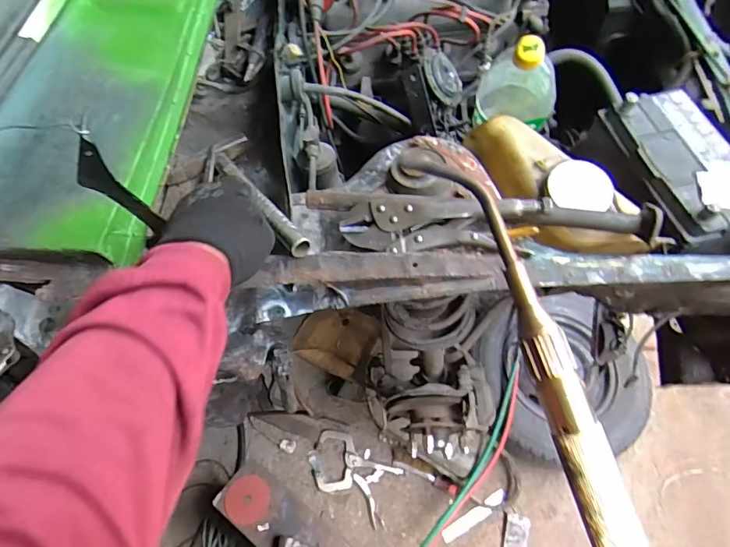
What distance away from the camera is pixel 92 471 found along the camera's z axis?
22.2 centimetres

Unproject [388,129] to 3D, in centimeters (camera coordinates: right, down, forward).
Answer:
(4.4, -26.5, 86.6)

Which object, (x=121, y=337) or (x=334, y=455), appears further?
(x=334, y=455)

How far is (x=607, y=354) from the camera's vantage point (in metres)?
1.04

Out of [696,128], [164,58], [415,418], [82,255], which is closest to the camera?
[82,255]

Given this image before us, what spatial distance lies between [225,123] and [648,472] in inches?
61.14

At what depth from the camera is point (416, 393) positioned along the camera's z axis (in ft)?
3.08

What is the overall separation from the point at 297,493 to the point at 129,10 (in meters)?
1.20

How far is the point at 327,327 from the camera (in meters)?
1.48

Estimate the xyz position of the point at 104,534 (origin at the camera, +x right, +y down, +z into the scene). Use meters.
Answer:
(-0.118, 0.119, 0.214)

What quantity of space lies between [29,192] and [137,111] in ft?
0.44

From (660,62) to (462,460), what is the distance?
1.02 m

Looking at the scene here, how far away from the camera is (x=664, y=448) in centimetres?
145.5

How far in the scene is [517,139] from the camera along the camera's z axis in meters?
0.56

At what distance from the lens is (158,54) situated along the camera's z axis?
543 mm

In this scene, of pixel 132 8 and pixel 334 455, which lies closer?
pixel 132 8

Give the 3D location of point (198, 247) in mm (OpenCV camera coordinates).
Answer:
(-121, -19, 340)

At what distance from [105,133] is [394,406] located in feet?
2.40

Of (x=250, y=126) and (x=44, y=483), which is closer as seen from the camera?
(x=44, y=483)

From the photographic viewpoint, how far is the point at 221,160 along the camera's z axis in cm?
61.6

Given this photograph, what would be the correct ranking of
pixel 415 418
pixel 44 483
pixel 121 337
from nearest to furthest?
pixel 44 483, pixel 121 337, pixel 415 418

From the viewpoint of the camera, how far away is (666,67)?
0.78 m

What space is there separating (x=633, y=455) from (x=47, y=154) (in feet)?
5.44
